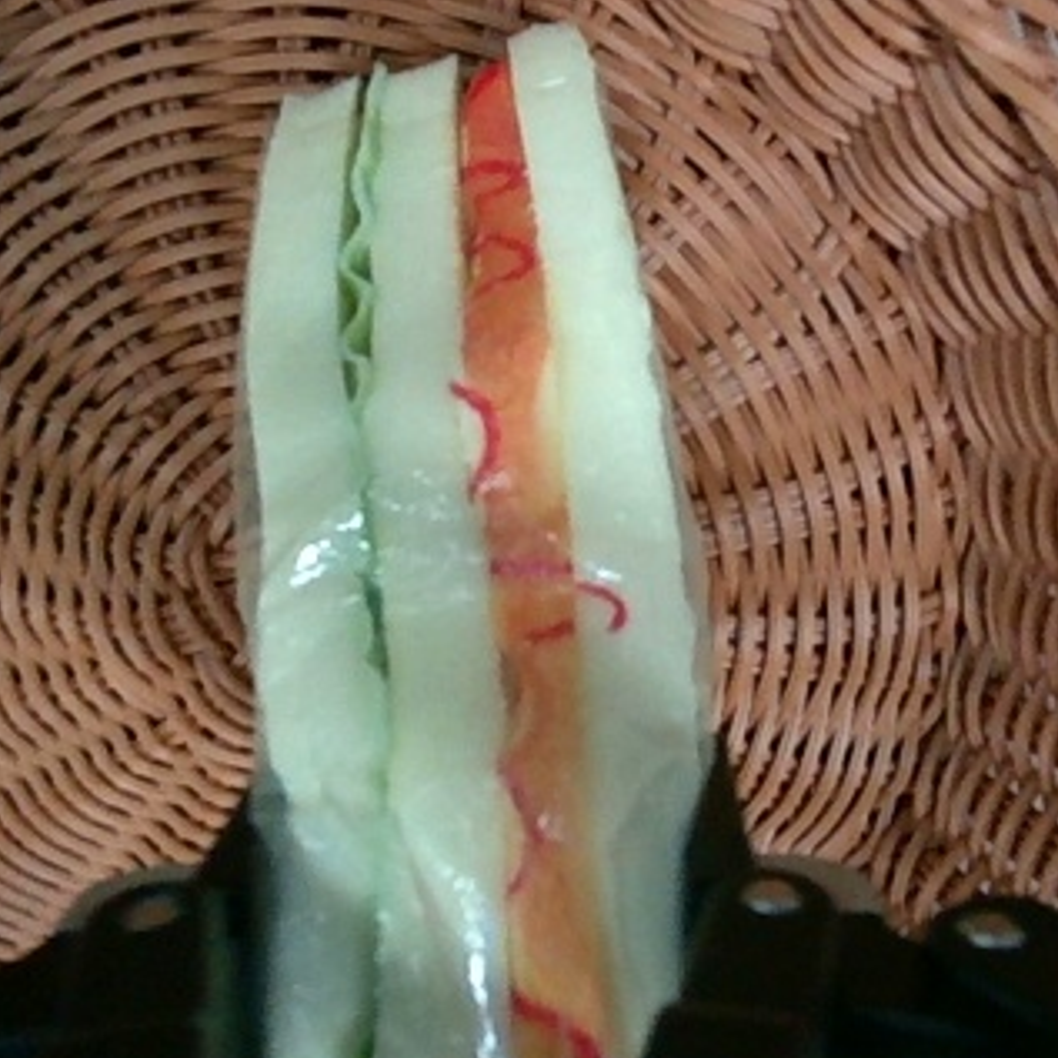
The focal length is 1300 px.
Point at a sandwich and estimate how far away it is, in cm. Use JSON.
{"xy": [475, 529], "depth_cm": 14.1}
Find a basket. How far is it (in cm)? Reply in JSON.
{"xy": [1002, 398], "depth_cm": 20.1}
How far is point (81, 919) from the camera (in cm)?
11.6
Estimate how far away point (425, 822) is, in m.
0.130
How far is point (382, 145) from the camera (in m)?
0.169
